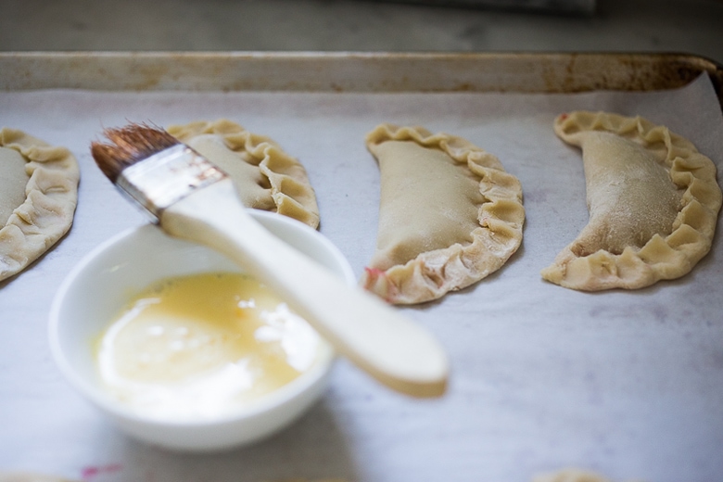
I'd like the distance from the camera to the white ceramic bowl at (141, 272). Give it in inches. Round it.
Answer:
Roughly 18 inches.
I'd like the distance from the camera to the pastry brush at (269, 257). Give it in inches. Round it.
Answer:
Roughly 16 inches.
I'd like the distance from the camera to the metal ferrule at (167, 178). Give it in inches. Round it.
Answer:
Roughly 17 inches.
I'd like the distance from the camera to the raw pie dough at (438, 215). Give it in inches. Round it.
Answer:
Roughly 21 inches.
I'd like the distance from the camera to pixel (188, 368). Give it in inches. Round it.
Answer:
Roughly 16 inches.
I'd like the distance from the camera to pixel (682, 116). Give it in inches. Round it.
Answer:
Roughly 24 inches.
